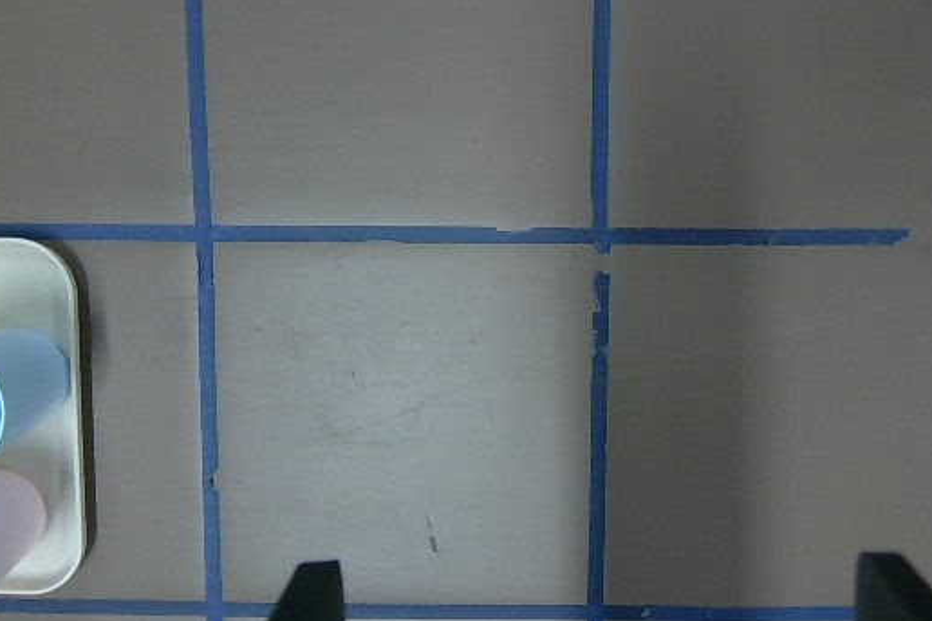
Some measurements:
How far past the fingertips, in the pointing direction, is the IKEA cup at x=6, y=374?
[A] 93.4 cm [B] 27.9 cm [C] 171.1 cm [D] 51.0 cm
=> B
Does the IKEA cup at x=6, y=374 lie left or right of the jaws?
[A] right [B] left
=> B
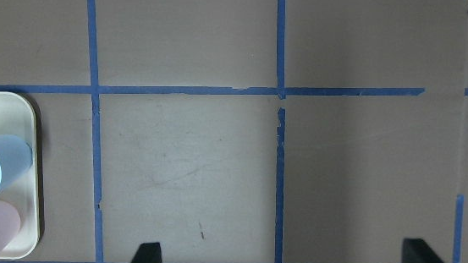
How far past the fingertips, in the pointing direction, is the IKEA cup at x=3, y=155?
[A] 28.2 cm [B] 17.9 cm [C] 11.4 cm [D] 44.5 cm
=> A
Does the IKEA cup at x=3, y=155 lie left or right of the jaws?
[A] left [B] right
=> A
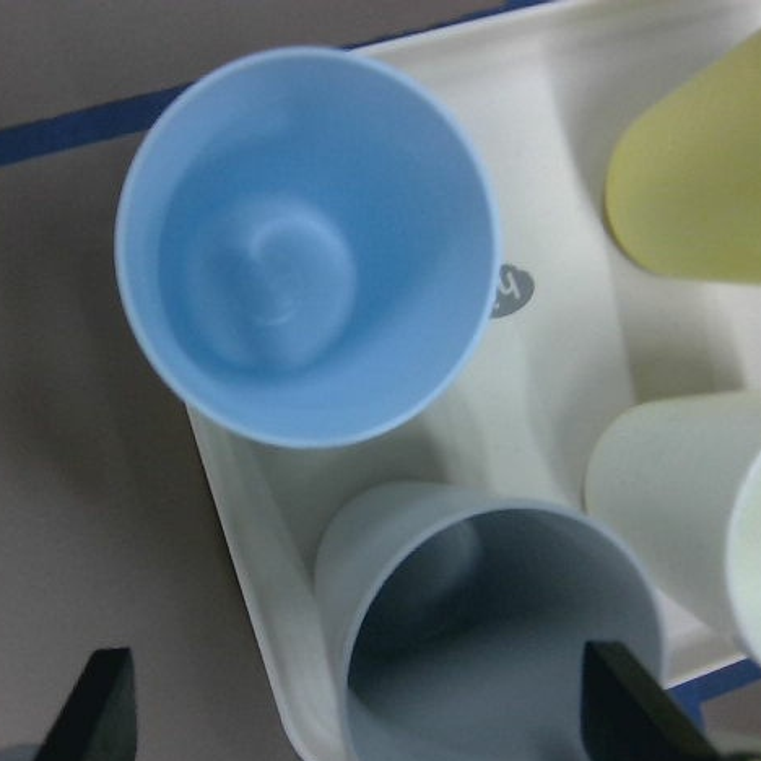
How far past the fingertips, in the pointing direction, is the IKEA cup at x=308, y=247?
[A] 7.8 cm [B] 22.2 cm [C] 13.1 cm
=> A
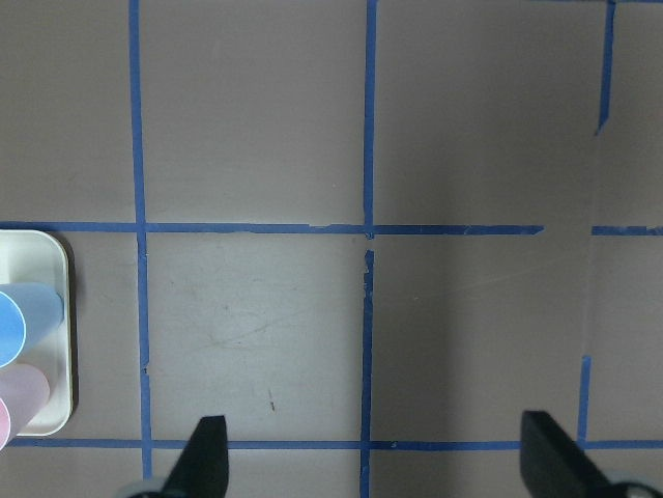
How far past the fingertips, in the pointing direction, is the IKEA cup at x=31, y=306?
[A] 50.2 cm [B] 28.8 cm [C] 152.6 cm [D] 87.6 cm
=> B
